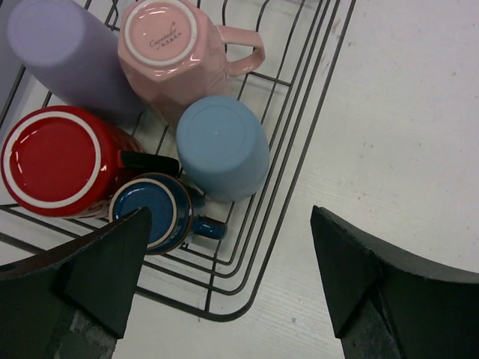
Query: Relative to the lavender tumbler, is the camera's pointing error a rightward one?
Result: yes
Query: Should the camera pan right to bring the red mug seen at (67, 160) to the centre of the shot?
Result: no
Query: If the robot kept only the left half of the image, would the lavender tumbler still be visible?
Result: yes
Query: In the camera view, does sliding the light blue cup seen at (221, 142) toward the red mug seen at (67, 160) mean moving it right or left?
Result: left
